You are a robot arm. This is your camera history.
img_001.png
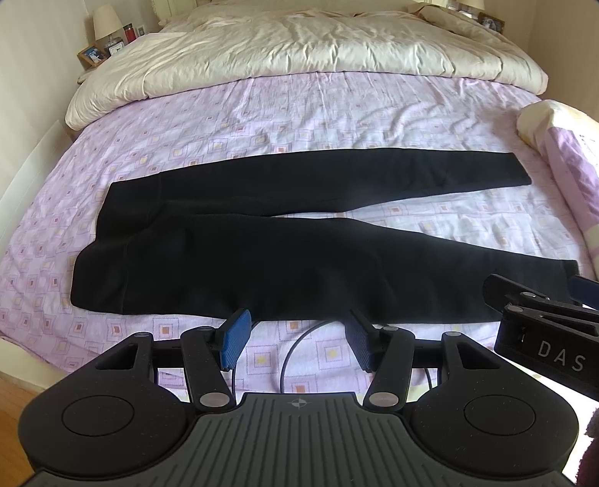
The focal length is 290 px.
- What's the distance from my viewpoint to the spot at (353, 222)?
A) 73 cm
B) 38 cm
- B
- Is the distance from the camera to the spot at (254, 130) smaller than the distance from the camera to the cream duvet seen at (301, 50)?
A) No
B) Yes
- B
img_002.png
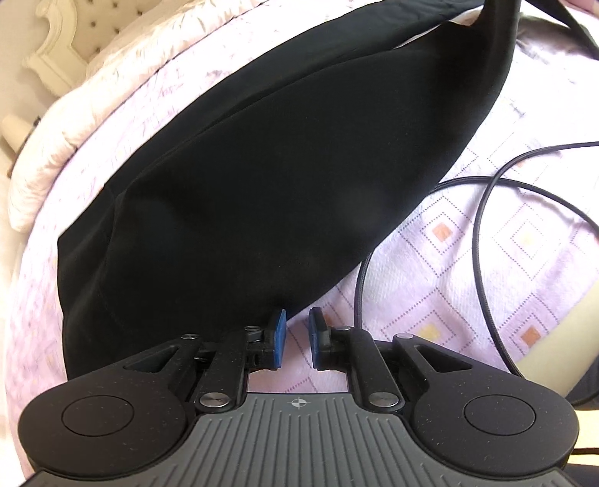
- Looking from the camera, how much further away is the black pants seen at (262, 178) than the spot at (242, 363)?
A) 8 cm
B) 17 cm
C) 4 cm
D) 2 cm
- A
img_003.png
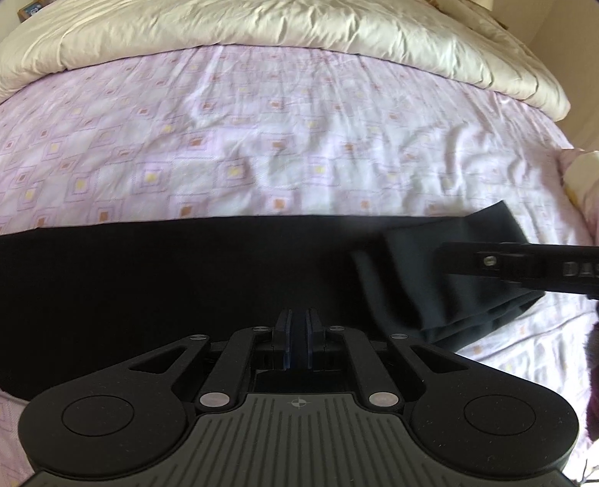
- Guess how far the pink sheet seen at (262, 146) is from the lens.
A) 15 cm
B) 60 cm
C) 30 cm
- C
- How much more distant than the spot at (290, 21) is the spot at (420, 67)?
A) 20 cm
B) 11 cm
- B
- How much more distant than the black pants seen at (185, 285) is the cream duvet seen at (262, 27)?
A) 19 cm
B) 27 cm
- A
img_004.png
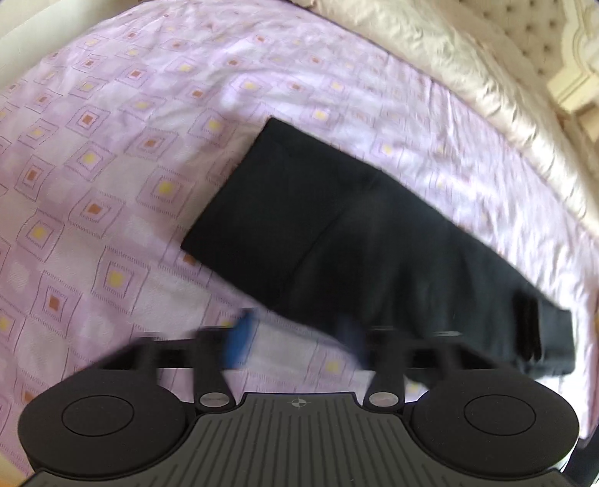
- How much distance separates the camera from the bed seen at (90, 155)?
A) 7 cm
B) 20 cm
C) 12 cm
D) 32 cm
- B
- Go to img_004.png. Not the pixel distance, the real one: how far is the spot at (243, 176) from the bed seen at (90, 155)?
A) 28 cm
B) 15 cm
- B
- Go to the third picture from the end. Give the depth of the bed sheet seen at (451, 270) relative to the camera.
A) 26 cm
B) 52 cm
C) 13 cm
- C
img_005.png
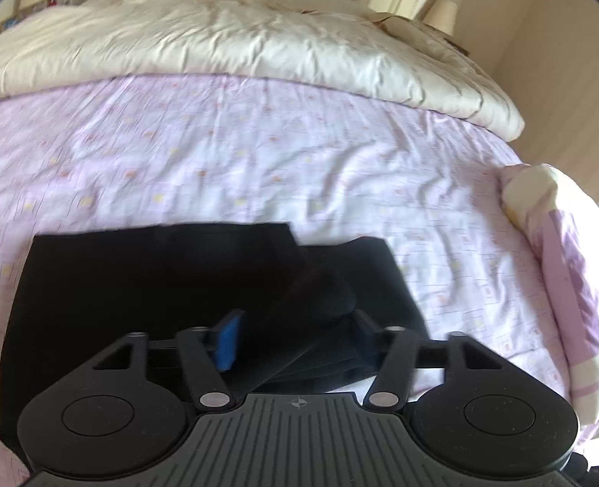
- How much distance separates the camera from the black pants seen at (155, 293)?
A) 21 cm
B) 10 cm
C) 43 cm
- A
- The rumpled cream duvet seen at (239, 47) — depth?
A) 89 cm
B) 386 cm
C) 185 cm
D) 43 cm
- D
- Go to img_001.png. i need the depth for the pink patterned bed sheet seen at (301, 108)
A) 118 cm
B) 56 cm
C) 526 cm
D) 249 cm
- B
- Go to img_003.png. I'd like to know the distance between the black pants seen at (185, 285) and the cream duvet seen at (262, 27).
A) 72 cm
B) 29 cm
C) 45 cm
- C
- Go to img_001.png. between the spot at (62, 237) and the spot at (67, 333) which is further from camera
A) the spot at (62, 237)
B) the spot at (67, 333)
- A
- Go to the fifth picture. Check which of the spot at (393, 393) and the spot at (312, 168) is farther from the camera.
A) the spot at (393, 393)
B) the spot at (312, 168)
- B
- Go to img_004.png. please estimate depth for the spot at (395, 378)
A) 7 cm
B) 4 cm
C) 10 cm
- A
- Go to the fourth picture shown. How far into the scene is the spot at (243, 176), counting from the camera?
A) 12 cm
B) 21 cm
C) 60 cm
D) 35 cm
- B
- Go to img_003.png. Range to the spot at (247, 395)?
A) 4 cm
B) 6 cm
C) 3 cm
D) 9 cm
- B
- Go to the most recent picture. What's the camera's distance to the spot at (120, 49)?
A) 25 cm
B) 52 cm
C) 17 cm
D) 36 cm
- D
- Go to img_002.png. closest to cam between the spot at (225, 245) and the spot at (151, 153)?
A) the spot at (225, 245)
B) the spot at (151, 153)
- A
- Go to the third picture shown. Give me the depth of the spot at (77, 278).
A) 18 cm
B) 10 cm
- A
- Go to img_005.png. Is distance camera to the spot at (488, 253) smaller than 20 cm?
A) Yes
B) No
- B
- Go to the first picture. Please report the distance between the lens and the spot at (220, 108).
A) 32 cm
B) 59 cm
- B
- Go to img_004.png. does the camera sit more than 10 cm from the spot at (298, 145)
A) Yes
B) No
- A
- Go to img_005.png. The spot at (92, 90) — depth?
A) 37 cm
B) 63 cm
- A
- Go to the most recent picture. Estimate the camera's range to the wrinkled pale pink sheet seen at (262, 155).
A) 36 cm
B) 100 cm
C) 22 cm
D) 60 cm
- A
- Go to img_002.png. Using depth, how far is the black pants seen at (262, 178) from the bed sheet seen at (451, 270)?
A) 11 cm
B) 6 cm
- A
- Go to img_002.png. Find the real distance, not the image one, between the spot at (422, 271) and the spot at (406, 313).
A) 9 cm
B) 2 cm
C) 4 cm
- B
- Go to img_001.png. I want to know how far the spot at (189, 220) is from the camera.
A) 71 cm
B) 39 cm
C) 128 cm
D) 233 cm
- B
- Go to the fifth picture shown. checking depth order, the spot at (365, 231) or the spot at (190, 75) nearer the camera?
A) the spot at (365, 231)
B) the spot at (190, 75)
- A
